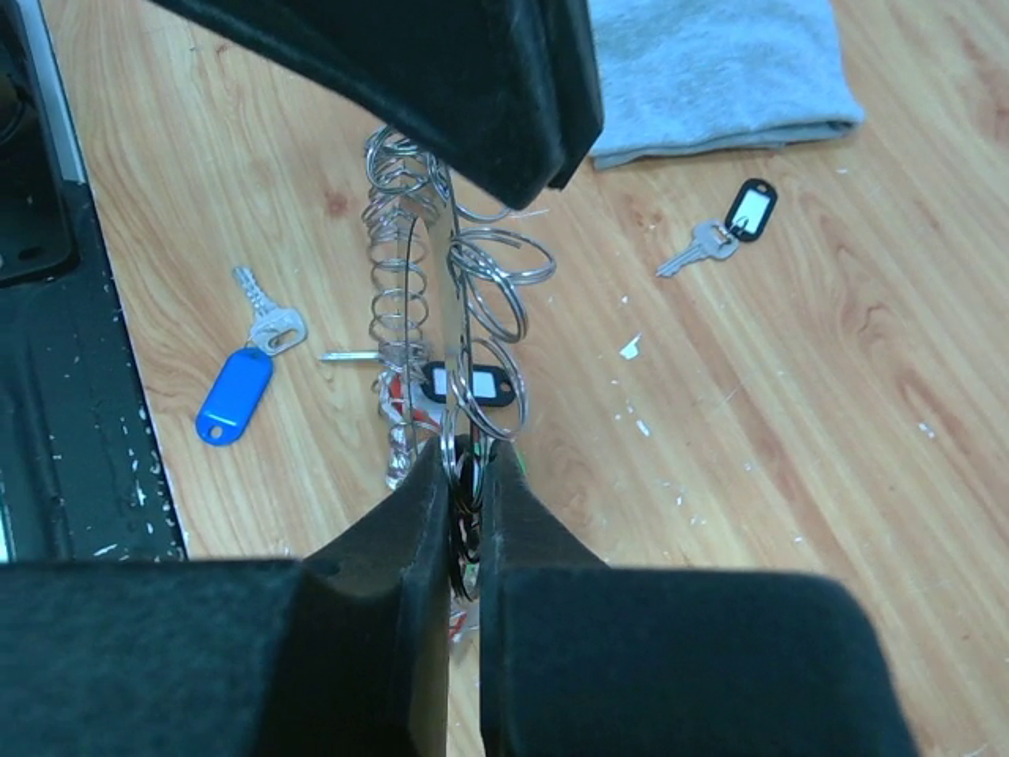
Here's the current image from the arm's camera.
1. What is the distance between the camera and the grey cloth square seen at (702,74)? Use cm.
35.1 cm
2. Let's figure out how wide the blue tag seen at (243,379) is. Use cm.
2.2 cm
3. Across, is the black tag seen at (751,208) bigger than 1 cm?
Yep
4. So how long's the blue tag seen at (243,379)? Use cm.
4.8 cm
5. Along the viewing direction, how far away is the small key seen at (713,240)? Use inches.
13.5 in
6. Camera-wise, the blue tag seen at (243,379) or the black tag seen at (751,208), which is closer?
The blue tag
